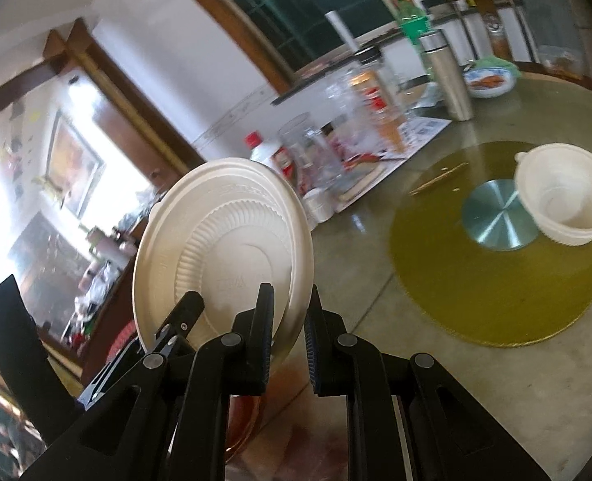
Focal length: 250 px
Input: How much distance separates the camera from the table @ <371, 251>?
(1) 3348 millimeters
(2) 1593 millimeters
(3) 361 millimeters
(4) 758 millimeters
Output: (3)
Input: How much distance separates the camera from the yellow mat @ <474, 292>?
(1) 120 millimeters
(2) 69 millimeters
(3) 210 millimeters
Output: (3)
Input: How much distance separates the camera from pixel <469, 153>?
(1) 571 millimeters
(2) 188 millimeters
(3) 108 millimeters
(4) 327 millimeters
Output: (4)
